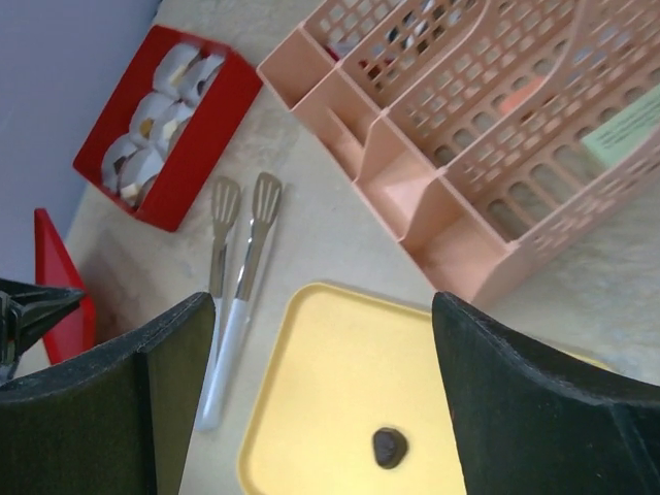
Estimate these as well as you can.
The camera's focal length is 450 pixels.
fingertip-to-pink file organizer @ x=500, y=124 lateral offset ... right by 13 cm
axial distance tip to the pink file organizer @ x=500, y=124 ... 20 cm
